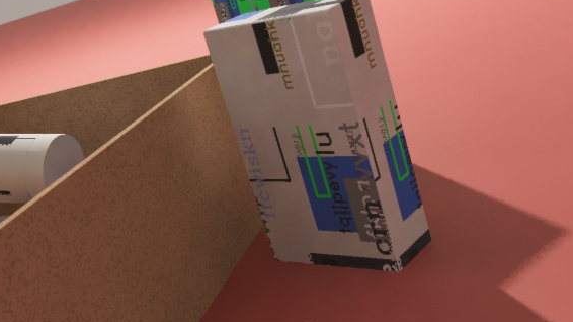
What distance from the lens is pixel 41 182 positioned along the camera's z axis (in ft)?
1.738

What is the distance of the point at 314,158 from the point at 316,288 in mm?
74

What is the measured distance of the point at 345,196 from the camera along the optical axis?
45.5 cm

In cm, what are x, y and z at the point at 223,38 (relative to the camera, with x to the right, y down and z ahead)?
(-3.6, -7.0, 46.2)

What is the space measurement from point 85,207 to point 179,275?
92 millimetres

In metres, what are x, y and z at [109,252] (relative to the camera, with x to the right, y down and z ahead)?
(-0.086, 0.045, 0.393)

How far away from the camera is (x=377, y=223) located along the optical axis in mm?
449

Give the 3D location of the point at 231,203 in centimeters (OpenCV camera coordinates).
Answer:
(-3.6, 2.8, 53.4)

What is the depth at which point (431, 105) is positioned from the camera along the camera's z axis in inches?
28.94

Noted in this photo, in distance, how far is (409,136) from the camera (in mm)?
673

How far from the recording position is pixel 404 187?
0.459 meters

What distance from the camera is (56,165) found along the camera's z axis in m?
0.541

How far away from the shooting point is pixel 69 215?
368 millimetres

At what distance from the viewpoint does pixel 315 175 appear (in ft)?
1.518
